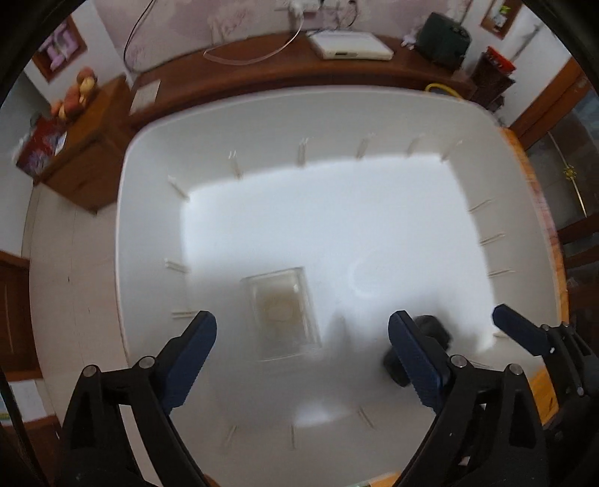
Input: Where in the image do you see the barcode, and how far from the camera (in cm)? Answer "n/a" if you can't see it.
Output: n/a
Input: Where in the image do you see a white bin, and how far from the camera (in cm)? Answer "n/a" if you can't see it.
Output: (150,225), 13.6 centimetres
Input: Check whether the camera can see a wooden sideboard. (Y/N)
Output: Y
